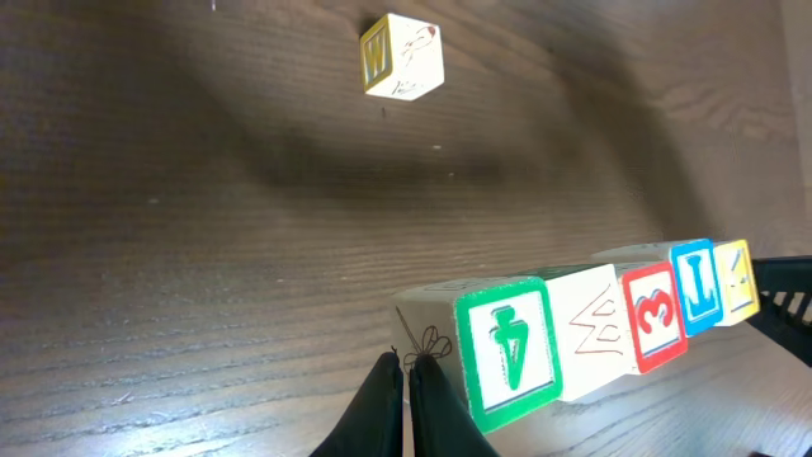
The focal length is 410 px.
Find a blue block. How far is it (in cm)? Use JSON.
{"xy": [692, 259], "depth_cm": 13.9}
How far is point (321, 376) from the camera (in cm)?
19.2
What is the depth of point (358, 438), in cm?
5.8
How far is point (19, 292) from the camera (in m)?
0.135
